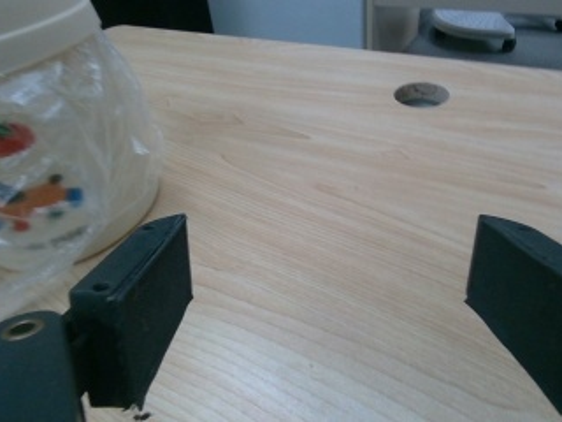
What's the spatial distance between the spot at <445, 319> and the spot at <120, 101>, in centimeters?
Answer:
About 21.5 cm.
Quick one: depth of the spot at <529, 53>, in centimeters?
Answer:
It's about 162.3 cm away.
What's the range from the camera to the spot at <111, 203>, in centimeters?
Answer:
Around 23.5 cm.
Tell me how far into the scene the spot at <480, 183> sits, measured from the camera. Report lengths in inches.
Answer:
Somewhere near 9.9 in.
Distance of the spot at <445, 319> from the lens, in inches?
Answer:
Looks like 7.3 in.
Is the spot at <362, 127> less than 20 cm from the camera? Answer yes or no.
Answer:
no
